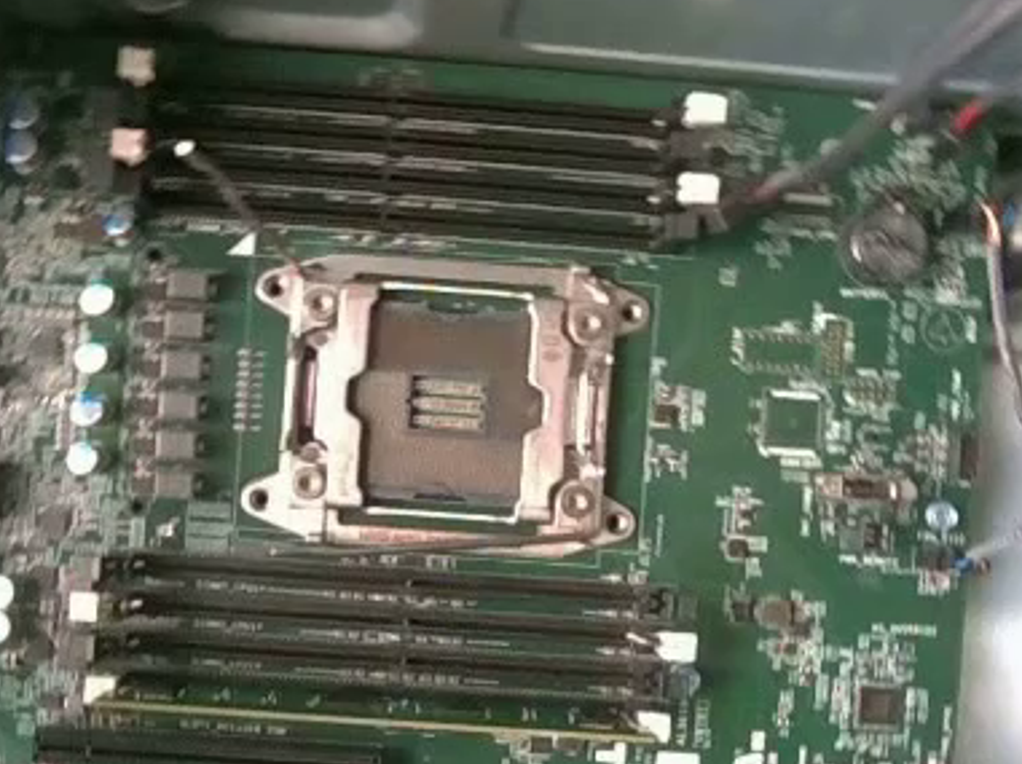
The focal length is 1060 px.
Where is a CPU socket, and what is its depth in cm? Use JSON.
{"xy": [449, 384], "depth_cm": 27.9}
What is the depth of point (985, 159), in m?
0.285
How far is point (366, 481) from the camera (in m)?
0.279
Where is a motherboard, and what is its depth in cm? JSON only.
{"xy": [371, 473], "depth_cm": 27.9}
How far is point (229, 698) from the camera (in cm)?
28.0
